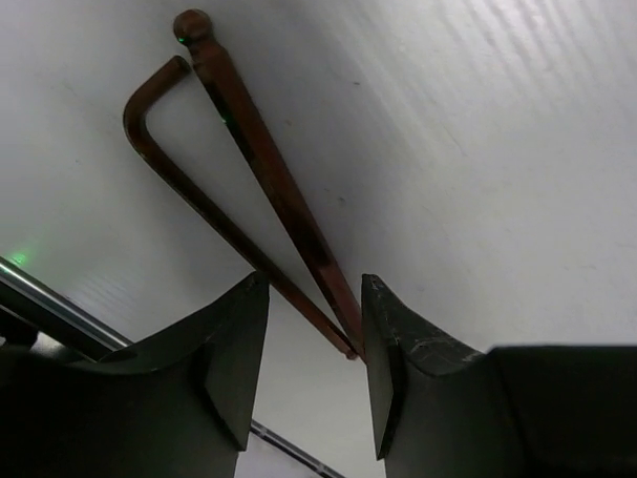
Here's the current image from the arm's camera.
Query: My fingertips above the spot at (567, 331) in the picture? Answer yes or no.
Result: Yes.
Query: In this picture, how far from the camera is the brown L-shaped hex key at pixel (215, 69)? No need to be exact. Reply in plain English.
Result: The distance between the lens and the brown L-shaped hex key at pixel (215, 69) is 124 mm.
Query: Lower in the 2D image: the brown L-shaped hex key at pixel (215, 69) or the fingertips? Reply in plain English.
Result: The fingertips are lower in the 2D image.
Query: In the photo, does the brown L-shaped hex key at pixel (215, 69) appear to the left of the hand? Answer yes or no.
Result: yes
